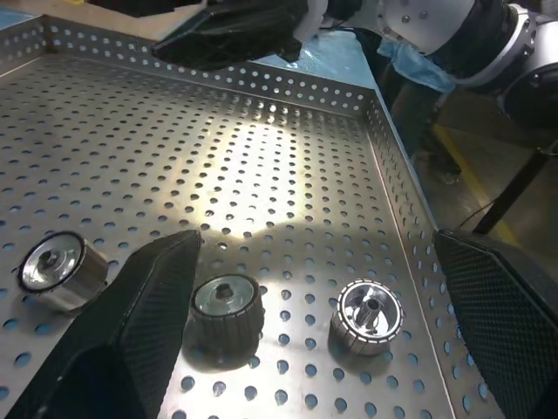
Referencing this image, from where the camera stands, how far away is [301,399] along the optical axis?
0.164 meters

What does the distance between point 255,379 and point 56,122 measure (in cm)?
27.6

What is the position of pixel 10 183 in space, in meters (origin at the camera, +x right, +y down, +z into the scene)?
(-0.186, -0.020, 0.230)

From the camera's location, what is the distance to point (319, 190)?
0.981 feet

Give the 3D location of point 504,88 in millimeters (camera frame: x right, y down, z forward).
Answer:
(165, -92, 249)

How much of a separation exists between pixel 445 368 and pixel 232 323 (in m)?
0.121

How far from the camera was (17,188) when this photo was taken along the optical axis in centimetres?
22.8

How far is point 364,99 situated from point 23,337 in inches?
16.00

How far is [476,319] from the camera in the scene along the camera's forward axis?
0.266 feet

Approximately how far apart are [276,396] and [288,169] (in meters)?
0.198

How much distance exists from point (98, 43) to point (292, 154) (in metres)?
0.272

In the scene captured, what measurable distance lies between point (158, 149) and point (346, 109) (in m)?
0.246

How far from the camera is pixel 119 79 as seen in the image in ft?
1.247

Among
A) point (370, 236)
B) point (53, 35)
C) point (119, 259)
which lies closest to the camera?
point (119, 259)

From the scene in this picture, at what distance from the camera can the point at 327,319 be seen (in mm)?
201

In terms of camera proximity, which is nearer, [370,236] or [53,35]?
[370,236]

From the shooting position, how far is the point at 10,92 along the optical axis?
314 millimetres

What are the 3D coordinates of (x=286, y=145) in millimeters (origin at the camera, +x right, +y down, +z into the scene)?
(5, -69, 348)

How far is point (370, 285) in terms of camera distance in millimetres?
192

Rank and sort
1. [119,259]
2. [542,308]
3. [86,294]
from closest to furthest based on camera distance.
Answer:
[542,308] → [86,294] → [119,259]

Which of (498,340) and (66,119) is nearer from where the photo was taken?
(498,340)

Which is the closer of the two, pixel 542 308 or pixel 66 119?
pixel 542 308

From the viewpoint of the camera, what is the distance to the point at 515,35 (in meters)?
0.223
